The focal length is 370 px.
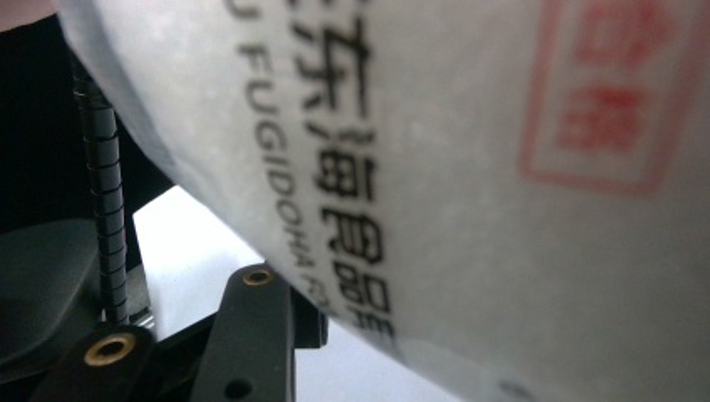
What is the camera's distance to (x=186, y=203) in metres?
0.33

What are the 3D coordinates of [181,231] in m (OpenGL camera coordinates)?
(-0.146, -0.027, -0.306)

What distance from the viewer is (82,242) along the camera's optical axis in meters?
0.20

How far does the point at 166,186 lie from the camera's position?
14.54 inches

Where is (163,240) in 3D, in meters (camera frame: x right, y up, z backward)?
(-0.162, -0.034, -0.308)

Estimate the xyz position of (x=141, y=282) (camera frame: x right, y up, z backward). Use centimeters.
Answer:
(-16.9, -6.5, -28.7)

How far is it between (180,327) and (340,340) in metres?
0.12

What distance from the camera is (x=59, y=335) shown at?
15.9cm

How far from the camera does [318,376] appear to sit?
186 mm

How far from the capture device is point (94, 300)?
181mm

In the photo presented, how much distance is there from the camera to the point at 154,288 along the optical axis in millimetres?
273

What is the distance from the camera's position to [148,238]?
0.32 metres

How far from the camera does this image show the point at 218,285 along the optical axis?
0.25 metres
